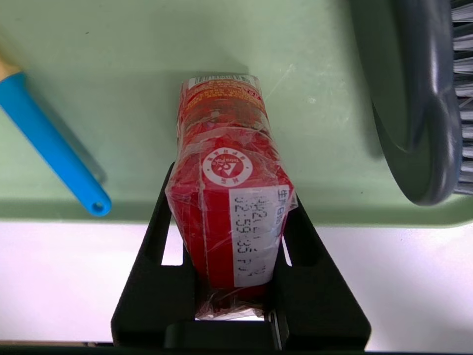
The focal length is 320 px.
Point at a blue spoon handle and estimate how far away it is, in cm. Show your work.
Pixel: (49, 142)
Endpoints: (3, 80), (104, 214)
Apparent span = √((104 − 3)² + (214 − 80)²) = 168 px
True span ≈ 7.9 cm
Distance = focal length × true span / apparent span = 320 × 7.9 / 168 = 15.0 cm
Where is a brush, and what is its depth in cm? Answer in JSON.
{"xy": [422, 114], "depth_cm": 11.5}
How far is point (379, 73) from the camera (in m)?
0.13
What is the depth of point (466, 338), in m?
0.26
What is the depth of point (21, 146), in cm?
17.1
